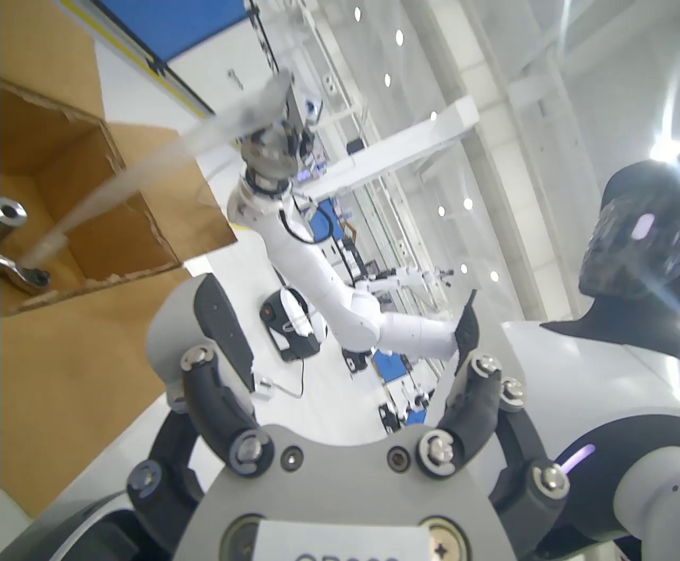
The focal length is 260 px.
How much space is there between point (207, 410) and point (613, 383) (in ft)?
1.227

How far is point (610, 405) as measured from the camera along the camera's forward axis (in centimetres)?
23.1

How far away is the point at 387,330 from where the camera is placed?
555 millimetres

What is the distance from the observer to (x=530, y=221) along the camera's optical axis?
6718 mm

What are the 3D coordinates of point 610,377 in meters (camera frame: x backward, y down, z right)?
(-0.253, 0.106, 0.286)

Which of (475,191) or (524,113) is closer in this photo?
(524,113)

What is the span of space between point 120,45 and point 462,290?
340.70 inches

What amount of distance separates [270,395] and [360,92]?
7803 mm

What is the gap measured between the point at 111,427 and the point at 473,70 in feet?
27.917

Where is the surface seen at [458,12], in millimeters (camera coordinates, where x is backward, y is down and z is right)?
(-5541, -6423, 2645)

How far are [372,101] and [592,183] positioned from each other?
19.367 ft

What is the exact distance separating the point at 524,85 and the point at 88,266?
8.828 meters

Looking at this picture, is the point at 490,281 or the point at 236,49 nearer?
the point at 236,49

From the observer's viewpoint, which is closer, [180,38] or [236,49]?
[180,38]

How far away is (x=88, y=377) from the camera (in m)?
0.190

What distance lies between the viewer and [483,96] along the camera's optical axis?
20.179 ft

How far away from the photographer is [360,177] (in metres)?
7.135

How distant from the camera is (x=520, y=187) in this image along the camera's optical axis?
659.6 centimetres

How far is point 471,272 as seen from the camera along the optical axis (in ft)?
26.004

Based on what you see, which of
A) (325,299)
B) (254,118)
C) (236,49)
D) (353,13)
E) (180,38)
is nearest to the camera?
(254,118)

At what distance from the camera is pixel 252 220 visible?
1.340 feet

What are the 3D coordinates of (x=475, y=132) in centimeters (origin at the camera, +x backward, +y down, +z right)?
(-664.8, -399.0, 343.1)

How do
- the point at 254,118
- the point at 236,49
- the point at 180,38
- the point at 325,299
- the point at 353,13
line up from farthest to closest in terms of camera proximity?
the point at 353,13 > the point at 236,49 > the point at 180,38 > the point at 325,299 > the point at 254,118
